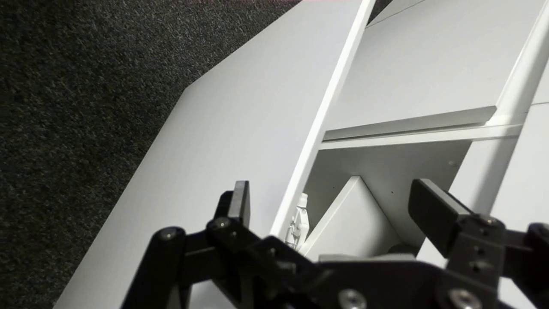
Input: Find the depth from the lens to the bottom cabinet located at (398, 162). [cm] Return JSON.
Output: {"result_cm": 41.1}
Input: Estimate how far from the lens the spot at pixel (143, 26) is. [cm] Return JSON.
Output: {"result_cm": 73.1}
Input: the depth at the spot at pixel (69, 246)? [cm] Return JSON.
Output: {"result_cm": 62.9}
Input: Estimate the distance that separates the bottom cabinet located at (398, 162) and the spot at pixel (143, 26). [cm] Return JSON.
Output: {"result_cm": 67.7}
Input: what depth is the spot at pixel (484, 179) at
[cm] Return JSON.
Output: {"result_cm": 27.3}
